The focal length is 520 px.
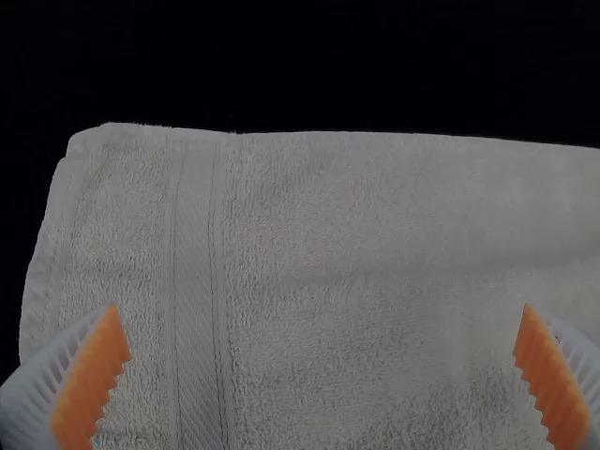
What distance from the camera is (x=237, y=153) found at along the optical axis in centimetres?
24.0

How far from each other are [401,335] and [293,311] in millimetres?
45

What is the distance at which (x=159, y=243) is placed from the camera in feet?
0.68

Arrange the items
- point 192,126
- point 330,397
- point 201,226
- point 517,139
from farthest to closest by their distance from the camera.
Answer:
1. point 517,139
2. point 192,126
3. point 201,226
4. point 330,397

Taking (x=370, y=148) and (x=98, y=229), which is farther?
(x=370, y=148)

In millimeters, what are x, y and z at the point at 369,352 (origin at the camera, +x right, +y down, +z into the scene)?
(17, 47, 202)

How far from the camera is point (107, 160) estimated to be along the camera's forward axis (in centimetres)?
22.1

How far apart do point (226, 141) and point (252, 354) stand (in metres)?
0.11

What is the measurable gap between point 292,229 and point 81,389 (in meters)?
0.14

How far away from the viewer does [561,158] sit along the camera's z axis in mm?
290

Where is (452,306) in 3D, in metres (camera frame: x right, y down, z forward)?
(0.055, 0.032, 0.220)

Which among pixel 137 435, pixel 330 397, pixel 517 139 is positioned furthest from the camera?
pixel 517 139

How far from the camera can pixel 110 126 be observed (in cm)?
22.8

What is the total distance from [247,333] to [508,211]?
0.15m

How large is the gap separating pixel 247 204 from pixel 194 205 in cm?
2.3

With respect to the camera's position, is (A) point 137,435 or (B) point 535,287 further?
(B) point 535,287

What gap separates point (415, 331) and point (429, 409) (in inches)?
1.36

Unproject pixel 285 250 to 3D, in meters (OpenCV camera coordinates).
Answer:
(-0.018, 0.007, 0.218)

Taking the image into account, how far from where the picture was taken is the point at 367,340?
0.670ft

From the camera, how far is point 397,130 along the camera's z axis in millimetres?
270

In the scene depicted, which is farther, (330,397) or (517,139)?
(517,139)

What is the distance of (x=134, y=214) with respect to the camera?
211mm

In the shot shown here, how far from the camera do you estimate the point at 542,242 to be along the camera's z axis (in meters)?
0.25
